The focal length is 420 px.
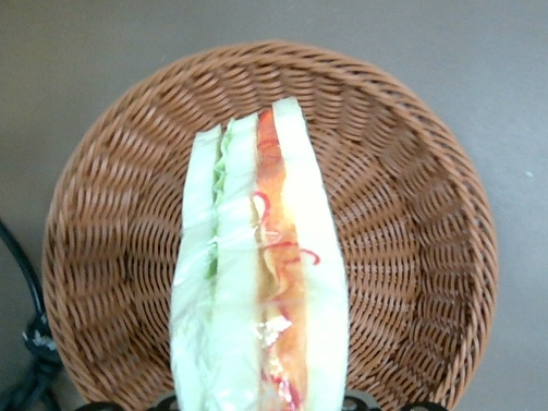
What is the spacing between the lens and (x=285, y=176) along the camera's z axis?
15.2 cm

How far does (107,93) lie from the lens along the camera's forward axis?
0.337 metres

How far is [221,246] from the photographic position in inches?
5.58

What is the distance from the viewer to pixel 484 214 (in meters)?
0.246

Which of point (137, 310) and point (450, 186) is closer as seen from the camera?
point (450, 186)

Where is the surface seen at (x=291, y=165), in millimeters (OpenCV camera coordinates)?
(7, -14, 155)

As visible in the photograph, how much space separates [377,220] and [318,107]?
88mm

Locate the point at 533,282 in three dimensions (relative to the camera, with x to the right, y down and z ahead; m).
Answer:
(0.194, 0.058, 0.298)

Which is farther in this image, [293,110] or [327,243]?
[293,110]

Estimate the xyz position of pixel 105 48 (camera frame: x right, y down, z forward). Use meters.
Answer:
(-0.127, -0.118, 0.337)

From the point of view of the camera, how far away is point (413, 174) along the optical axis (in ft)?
0.913

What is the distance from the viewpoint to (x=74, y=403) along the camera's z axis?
34.3 centimetres

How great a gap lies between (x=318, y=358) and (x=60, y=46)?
0.329 meters

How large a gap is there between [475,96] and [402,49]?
63 mm

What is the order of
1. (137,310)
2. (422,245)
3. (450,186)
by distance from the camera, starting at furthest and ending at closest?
1. (137,310)
2. (422,245)
3. (450,186)

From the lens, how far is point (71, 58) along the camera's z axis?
340 mm

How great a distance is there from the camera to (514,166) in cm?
30.0

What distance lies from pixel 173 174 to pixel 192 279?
0.187 meters

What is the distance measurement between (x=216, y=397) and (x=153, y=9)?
0.307 metres

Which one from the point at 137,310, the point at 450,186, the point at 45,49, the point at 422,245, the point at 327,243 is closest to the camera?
the point at 327,243

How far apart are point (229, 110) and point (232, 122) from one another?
12.8cm

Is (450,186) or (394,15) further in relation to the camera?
(394,15)

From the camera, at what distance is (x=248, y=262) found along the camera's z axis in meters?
0.134
